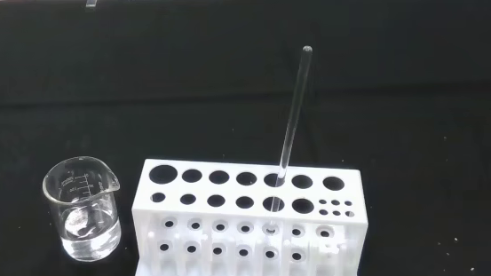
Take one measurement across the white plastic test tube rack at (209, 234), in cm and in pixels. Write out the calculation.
Physical size ~ 22.6 cm
Edge pixels: (134, 220), (364, 237)
Size in pixels = sqrt((364 - 134)**2 + (237 - 220)**2) = 231 px
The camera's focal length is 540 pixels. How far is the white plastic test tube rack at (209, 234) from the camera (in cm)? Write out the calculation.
Distance = focal length * physical size / size in pixels = 540 * 22.6 / 231 = 52.8 cm
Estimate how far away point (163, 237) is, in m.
0.554
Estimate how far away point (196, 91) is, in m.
0.816
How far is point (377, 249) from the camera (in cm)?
59.5
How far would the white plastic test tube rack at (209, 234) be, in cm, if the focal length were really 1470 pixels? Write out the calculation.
Distance = focal length * physical size / size in pixels = 1470 * 22.6 / 231 = 143.8 cm
